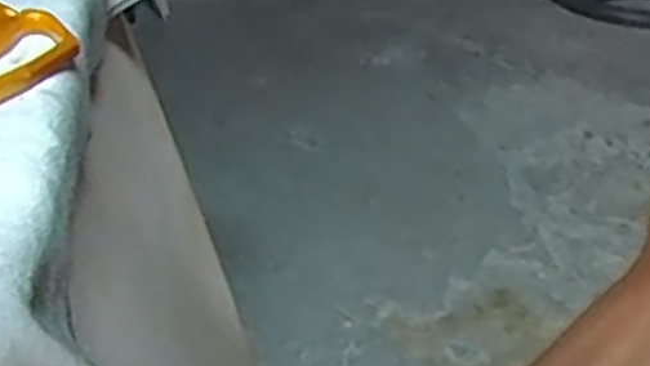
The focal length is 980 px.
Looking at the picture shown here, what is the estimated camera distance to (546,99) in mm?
2079

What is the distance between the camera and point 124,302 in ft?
2.139

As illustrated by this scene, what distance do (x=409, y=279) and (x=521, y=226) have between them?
250 mm

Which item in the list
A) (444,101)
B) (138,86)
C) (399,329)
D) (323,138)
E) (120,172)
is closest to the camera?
(120,172)

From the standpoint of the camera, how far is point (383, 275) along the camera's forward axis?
1.559 m

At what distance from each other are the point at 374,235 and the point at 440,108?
493mm

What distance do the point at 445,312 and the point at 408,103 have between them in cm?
68.6

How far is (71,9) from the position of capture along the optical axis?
56.4 centimetres

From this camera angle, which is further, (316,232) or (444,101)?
(444,101)

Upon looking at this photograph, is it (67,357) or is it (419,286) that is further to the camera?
(419,286)

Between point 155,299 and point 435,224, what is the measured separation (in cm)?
98.8

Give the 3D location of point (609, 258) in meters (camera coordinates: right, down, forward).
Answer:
(0.452, 0.122, 1.634)

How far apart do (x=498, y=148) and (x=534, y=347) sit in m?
0.575

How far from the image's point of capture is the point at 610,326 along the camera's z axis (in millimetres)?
217

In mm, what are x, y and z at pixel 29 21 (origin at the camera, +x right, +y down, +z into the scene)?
(-162, -89, 530)

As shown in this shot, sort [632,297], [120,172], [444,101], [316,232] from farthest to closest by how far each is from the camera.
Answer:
[444,101]
[316,232]
[120,172]
[632,297]

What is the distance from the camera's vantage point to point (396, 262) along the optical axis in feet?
5.215

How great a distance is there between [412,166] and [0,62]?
1.364m

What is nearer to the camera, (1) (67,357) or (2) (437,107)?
(1) (67,357)

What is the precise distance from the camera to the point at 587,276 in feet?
5.209

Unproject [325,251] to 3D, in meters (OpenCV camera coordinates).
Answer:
(0.001, 0.111, 1.586)

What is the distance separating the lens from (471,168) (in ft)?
6.010

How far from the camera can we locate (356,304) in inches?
58.45
